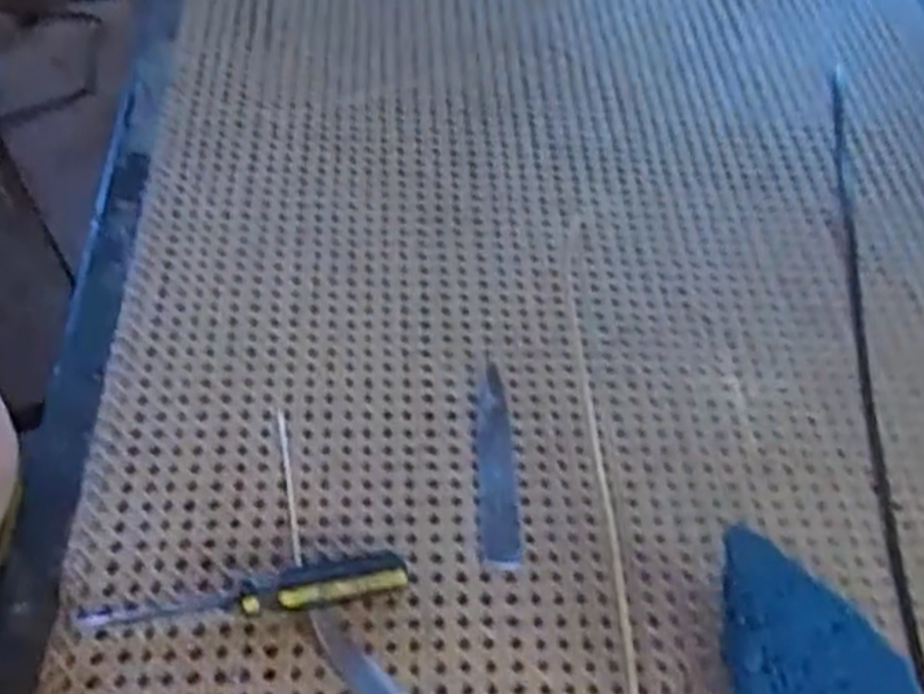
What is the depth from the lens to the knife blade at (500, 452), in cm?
62.4
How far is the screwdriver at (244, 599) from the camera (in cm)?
54.1
